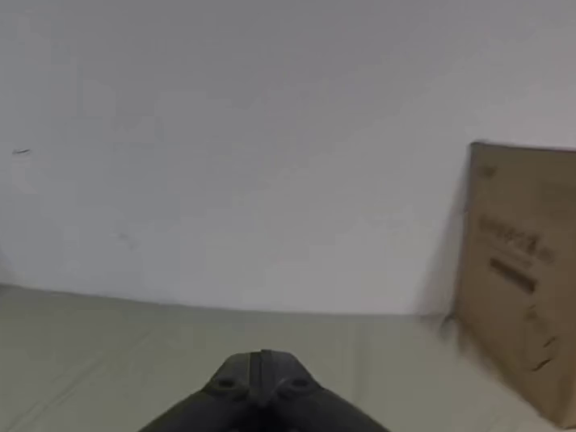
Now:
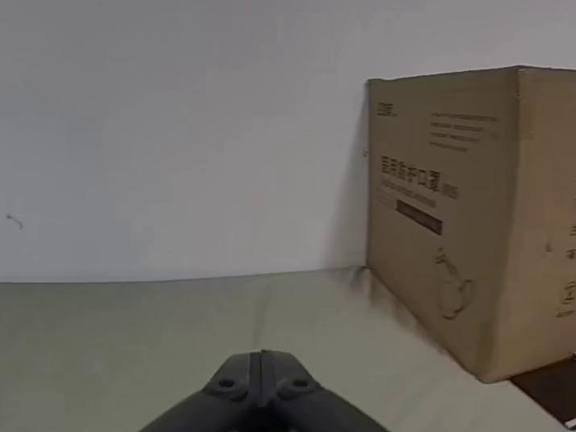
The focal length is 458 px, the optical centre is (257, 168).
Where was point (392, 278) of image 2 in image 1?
[479, 329]
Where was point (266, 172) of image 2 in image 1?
[372, 220]
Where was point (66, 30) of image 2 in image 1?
[198, 68]
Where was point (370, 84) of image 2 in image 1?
[474, 146]
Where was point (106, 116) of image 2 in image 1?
[229, 153]
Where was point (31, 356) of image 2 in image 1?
[147, 371]
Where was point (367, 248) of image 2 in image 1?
[455, 298]
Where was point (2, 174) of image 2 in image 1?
[120, 195]
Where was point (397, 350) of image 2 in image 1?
[484, 394]
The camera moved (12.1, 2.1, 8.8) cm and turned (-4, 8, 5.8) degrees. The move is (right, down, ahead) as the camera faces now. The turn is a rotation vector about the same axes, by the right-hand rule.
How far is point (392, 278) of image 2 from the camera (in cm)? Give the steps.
Same point in image 1: (479, 329)
Lens distortion: too large to triangulate
Depth: about 103.4 cm
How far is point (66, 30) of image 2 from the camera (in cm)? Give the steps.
Same point in image 1: (198, 68)
Lens distortion: too large to triangulate
Depth: about 102.5 cm
